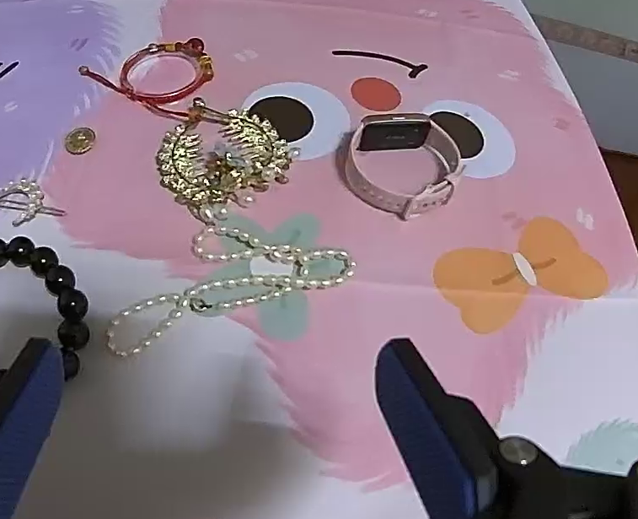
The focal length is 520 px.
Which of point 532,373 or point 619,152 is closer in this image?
point 532,373

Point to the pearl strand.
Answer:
[234, 285]

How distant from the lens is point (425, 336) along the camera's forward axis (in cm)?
24.6

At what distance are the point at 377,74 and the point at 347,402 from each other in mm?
227

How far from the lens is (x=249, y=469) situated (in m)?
0.20

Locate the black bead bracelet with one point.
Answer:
(15,310)

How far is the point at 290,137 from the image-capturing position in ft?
0.99

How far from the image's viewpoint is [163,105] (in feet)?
1.01

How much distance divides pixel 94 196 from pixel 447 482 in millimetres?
246

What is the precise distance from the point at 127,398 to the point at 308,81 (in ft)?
0.76

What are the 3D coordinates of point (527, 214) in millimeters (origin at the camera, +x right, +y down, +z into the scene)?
(126, -24, 293)

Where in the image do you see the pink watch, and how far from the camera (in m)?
[403,159], 0.304 m

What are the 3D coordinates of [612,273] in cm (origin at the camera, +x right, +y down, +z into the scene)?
(18.0, 1.2, 27.8)

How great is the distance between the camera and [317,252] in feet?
0.86

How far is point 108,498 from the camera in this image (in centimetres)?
18.9

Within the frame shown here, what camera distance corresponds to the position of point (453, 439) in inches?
3.33

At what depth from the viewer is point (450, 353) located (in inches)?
9.55

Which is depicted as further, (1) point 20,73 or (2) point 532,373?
(1) point 20,73

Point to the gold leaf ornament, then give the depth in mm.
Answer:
[226,159], 288 mm

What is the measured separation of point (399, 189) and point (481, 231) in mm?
53

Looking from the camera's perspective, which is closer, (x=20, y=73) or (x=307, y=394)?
(x=307, y=394)
